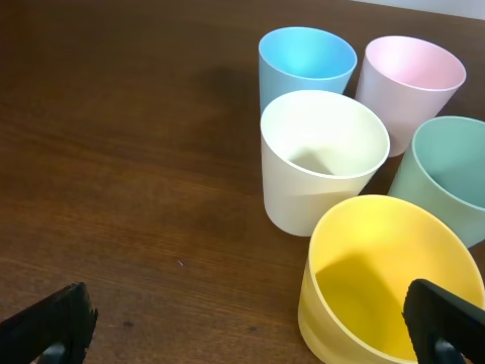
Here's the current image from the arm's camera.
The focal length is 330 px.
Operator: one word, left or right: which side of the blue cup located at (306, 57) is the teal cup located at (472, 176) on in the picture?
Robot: right
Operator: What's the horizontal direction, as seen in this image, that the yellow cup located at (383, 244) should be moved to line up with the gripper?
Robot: left
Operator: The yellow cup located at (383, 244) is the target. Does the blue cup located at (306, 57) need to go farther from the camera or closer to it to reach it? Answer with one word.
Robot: closer
